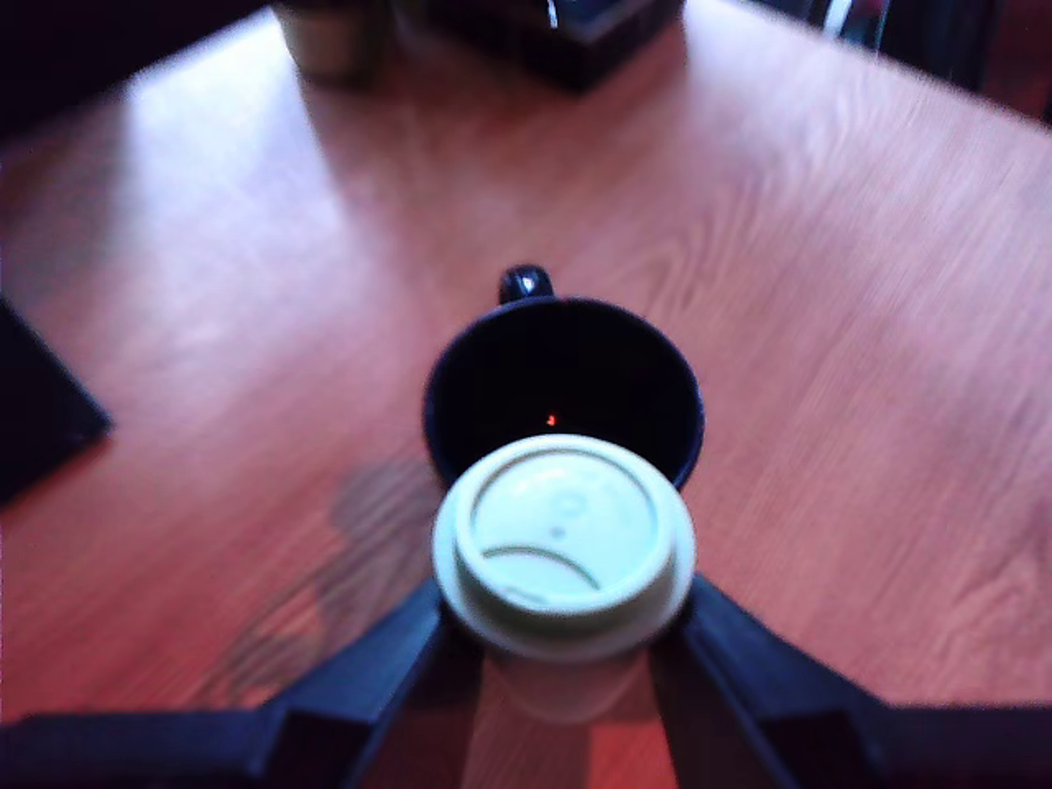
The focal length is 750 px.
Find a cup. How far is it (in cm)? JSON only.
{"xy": [566, 396], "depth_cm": 27.9}
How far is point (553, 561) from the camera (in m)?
0.095
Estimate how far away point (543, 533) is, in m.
0.097
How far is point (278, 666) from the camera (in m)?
0.270
